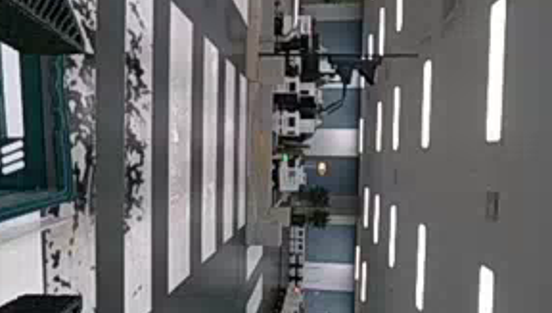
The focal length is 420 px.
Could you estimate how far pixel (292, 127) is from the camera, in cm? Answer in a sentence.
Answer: The camera is separated from pixel (292, 127) by 926.6 cm.
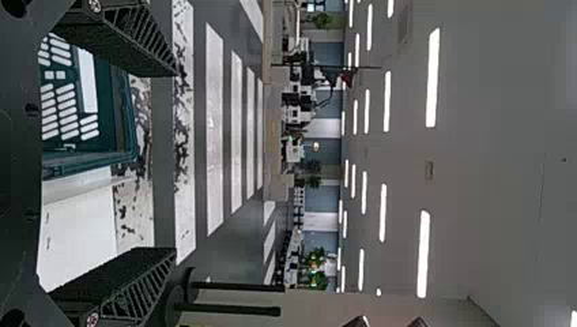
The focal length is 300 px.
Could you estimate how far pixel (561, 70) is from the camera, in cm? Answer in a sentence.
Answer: The camera is separated from pixel (561, 70) by 187.9 cm.
